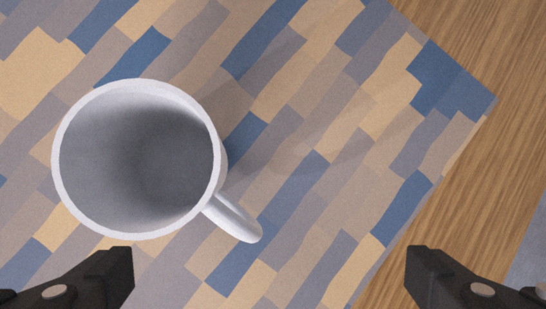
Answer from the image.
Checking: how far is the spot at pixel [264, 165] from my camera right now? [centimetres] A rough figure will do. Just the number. 24
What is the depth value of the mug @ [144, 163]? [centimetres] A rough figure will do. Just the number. 23
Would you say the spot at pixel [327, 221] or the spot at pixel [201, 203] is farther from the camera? spot at pixel [327, 221]
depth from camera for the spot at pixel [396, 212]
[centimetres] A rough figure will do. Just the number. 26
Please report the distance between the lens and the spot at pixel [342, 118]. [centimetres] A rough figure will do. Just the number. 25
